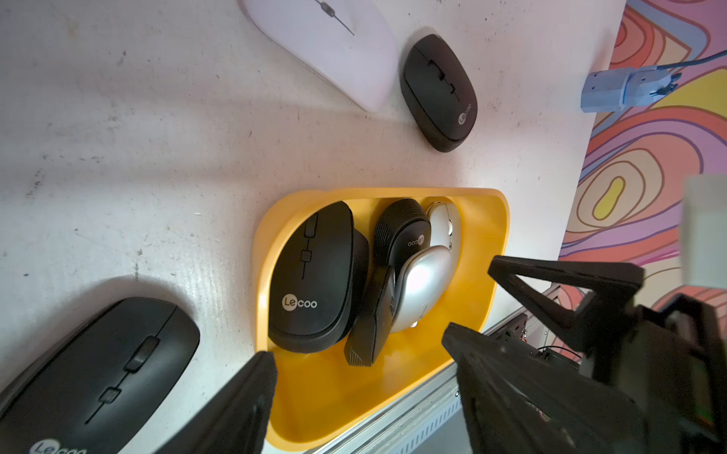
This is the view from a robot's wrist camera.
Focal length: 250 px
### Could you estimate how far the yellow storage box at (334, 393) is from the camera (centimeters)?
20.2 cm

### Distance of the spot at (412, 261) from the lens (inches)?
8.4 in

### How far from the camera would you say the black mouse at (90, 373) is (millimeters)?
123 mm

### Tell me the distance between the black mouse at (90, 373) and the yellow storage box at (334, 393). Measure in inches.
5.8 in

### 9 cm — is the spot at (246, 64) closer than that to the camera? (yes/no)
No

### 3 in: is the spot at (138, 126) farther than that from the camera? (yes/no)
Yes

